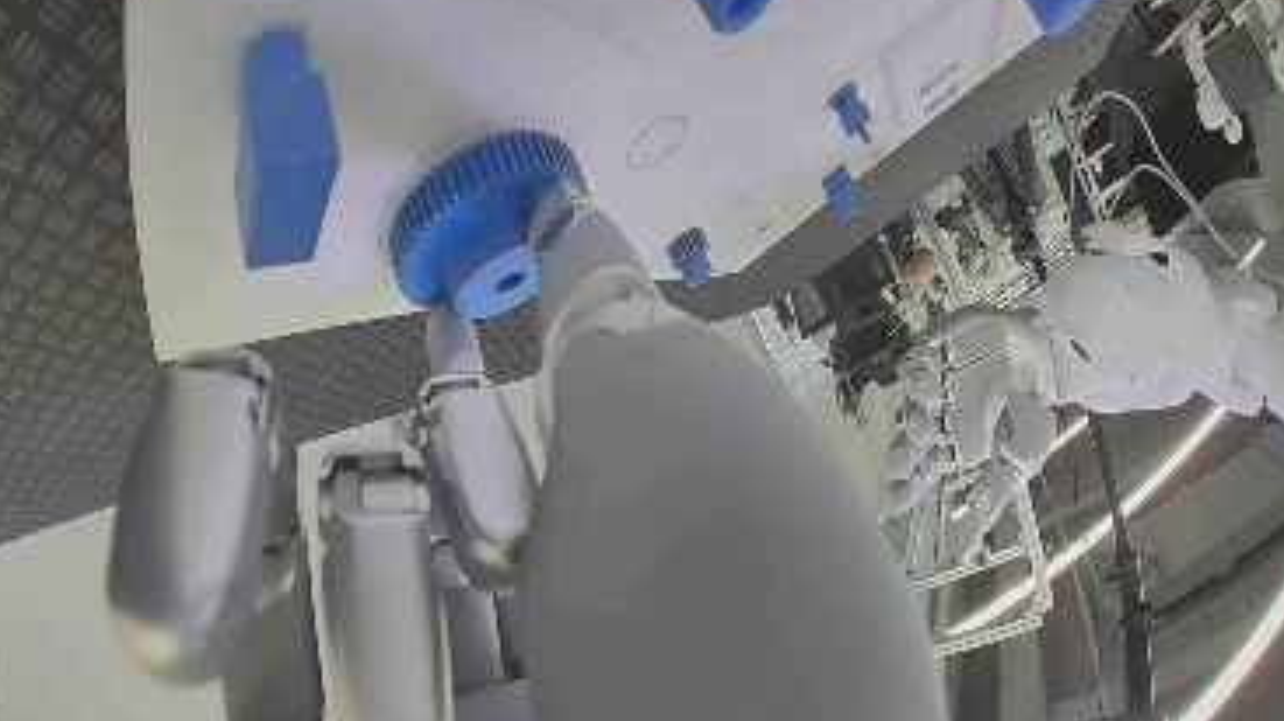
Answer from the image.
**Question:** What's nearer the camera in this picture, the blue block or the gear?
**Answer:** The blue block.

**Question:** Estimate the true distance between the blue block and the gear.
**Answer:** 70 mm.

